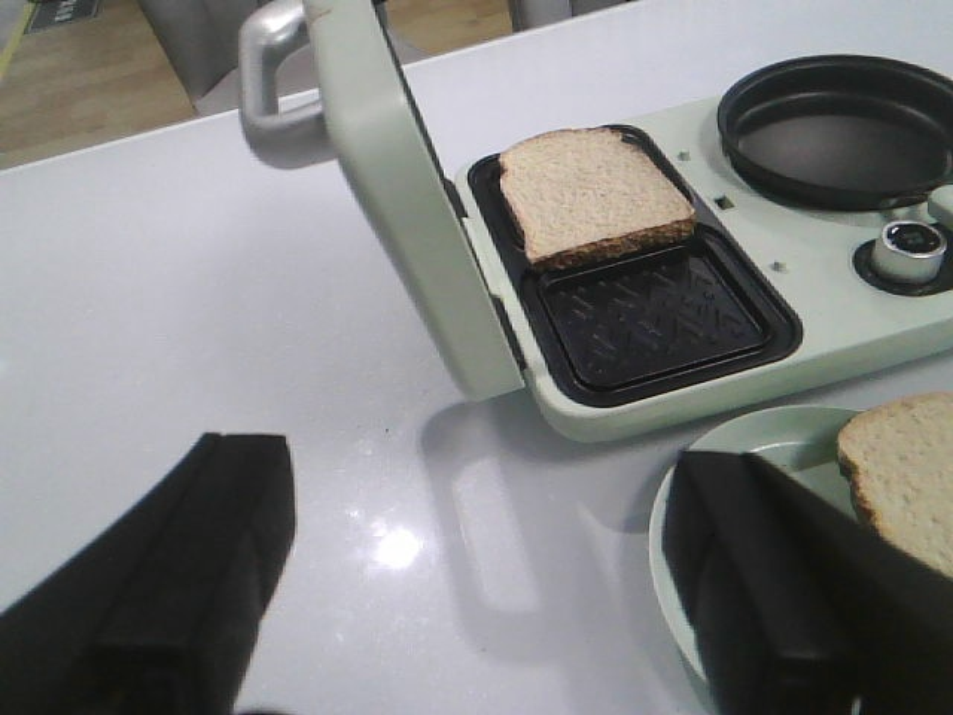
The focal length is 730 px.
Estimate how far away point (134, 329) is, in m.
0.56
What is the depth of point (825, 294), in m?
0.41
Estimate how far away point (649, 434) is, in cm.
42.9
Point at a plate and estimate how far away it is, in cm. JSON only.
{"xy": [795, 438], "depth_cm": 40.1}
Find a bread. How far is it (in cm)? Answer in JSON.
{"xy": [587, 197], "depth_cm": 47.9}
